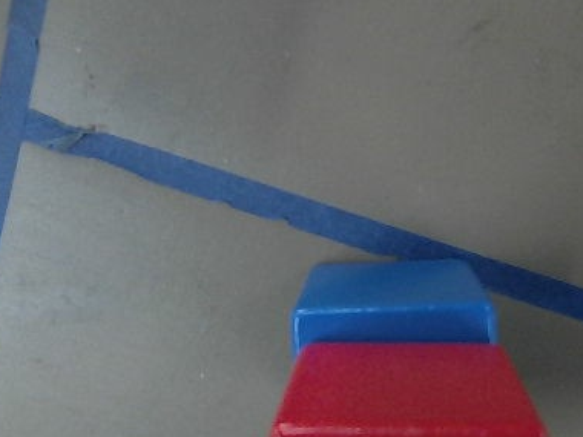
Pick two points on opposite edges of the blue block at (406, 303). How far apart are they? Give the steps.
Real size ≈ 4.9 cm
Endpoints: (292, 312), (489, 297)
Apparent size = √((489 − 292)² + (312 − 297)²) = 198 px
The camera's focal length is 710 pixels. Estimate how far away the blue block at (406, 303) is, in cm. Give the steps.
Distance from the camera = focal length × real size / apparent size = 710 × 4.9 / 198 = 17.6 cm
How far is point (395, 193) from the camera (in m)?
0.214
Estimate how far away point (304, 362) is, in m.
0.159
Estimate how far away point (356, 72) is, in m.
0.206
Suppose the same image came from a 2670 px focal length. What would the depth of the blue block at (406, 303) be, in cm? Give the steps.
Distance from the camera = focal length × real size / apparent size = 2670 × 4.9 / 198 = 66.1 cm
